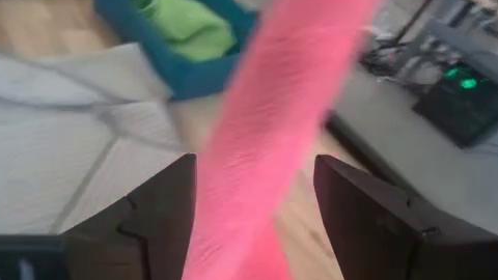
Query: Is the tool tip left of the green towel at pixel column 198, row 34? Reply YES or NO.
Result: NO
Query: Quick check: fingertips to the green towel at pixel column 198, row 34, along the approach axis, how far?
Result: Roughly 15.4 inches ahead of the tips.
